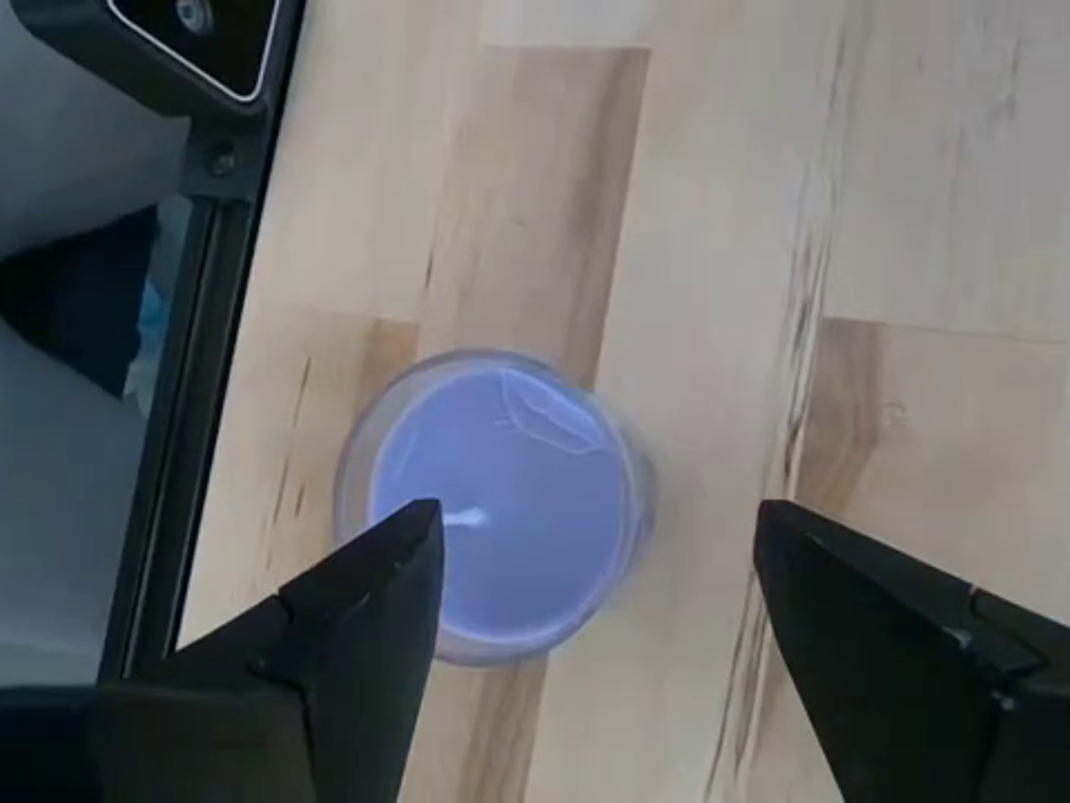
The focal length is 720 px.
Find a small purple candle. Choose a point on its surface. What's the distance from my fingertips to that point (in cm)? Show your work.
Where the fingertips would meet: pixel (614, 525), depth ≈ 10.9 cm
Small purple candle: pixel (482, 438), depth ≈ 12.8 cm
Forward = object depth - fingertip depth = 12.8 - 10.9 = 1.9 cm
Right of the fingertips ≈ -2.1 cm
Down from the fingertips ≈ -1.2 cm
Distance = √(forward² + right² + down²) = √(1.9² + (-2.1)² + (-1.2)²) = 3.1 cm
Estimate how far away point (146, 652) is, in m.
0.185
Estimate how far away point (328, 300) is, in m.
0.180
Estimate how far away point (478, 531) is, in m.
0.126
